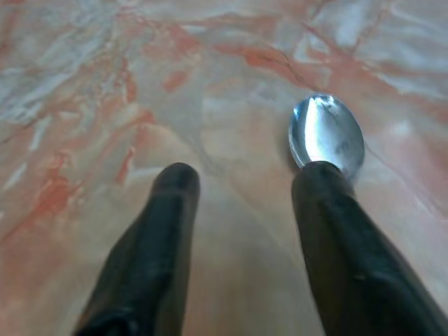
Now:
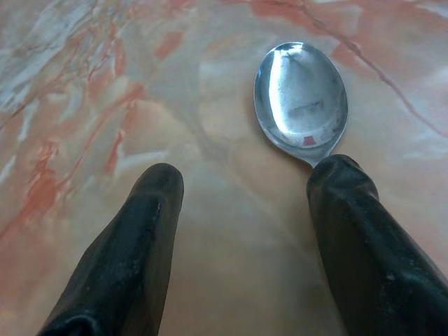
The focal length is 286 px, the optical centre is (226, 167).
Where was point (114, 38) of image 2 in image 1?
[125, 71]
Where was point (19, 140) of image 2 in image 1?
[30, 149]
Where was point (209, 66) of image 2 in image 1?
[211, 102]
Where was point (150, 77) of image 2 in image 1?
[158, 106]
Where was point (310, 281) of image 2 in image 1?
[291, 269]
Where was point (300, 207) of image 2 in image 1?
[284, 214]
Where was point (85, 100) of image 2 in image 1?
[97, 120]
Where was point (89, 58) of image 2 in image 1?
[102, 84]
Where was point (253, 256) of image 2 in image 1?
[245, 251]
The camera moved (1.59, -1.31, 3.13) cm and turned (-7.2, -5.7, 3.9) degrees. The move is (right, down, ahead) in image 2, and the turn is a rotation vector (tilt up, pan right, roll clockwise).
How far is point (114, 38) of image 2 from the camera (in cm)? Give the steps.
In image 1: (125, 71)
Lens distortion: small
Corrected for the turn = (125, 71) rotated by (7.2, 5.7, -3.9) degrees = (144, 39)
Disparity in x = 144 - 114 = 30 px
Pixels from centre = 144 - 226 = -82 px
Depth = (focal length * move right - pixels from centre * move ahead) / disparity = (286 * 1.59 - (-82) * 3.13) / 30 = (454.74 - (-256.66)) / 30 = 711.4 / 30 = 23.7 cm
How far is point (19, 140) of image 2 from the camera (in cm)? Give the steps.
In image 1: (30, 149)
Lens distortion: small
Corrected for the turn = (30, 149) rotated by (7.2, 5.7, -3.9) degrees = (65, 127)
Disparity in x = 65 - 19 = 46 px
Pixels from centre = 65 - 226 = -161 px
Depth = (focal length * move right - pixels from centre * move ahead) / disparity = (286 * 1.59 - (-161) * 3.13) / 46 = (454.74 - (-503.93)) / 46 = 958.67 / 46 = 20.8 cm
